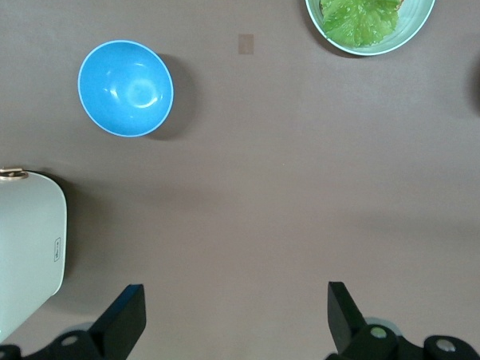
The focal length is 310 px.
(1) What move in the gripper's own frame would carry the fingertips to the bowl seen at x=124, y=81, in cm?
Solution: 19.7 centimeters left; 17.5 centimeters up; 33.1 centimeters forward
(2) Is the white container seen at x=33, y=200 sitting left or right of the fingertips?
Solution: left
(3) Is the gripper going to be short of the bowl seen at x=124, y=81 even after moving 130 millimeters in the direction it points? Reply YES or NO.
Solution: YES
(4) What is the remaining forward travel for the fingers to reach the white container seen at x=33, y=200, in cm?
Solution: 27.9 centimeters
